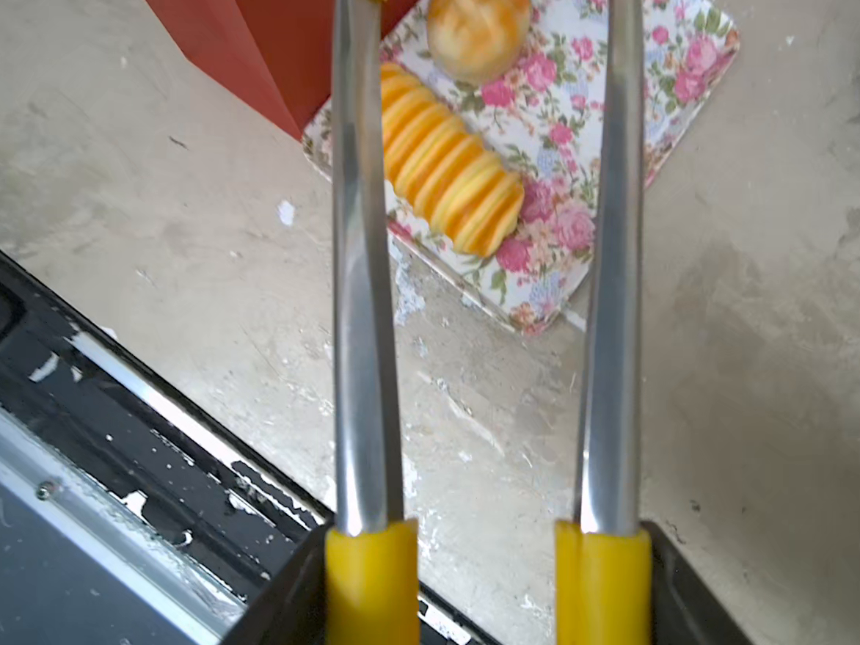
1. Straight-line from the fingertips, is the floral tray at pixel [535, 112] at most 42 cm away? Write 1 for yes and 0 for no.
1
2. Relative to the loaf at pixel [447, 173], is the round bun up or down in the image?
up
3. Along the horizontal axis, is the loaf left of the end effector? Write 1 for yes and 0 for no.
1
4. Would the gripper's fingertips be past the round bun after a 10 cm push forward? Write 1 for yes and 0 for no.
0
